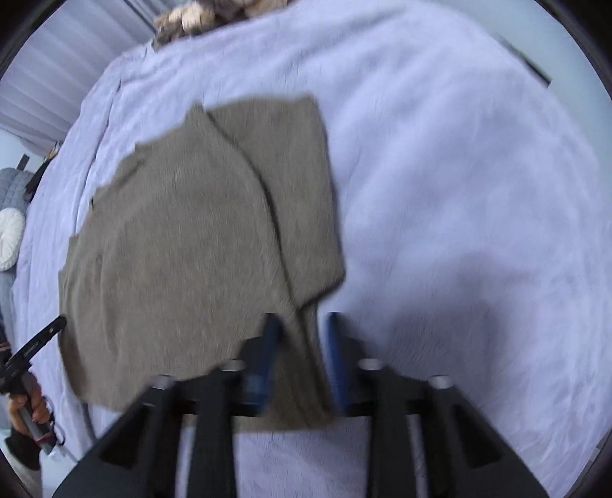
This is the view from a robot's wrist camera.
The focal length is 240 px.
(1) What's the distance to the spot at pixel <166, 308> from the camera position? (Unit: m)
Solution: Seen from the camera, the spot at pixel <166, 308> lies at a depth of 0.149 m.
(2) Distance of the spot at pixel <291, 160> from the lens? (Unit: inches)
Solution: The estimated depth of the spot at pixel <291, 160> from the camera is 5.6 in.
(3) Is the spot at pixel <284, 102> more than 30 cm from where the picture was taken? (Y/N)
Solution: N.
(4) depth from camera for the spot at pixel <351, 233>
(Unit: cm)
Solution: The spot at pixel <351, 233> lies at roughly 12.3 cm from the camera.
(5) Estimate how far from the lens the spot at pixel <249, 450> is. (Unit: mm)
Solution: The spot at pixel <249, 450> sits 114 mm from the camera.
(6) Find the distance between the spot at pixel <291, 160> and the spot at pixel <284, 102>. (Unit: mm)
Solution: The straight-line distance between the spot at pixel <291, 160> and the spot at pixel <284, 102> is 59 mm.
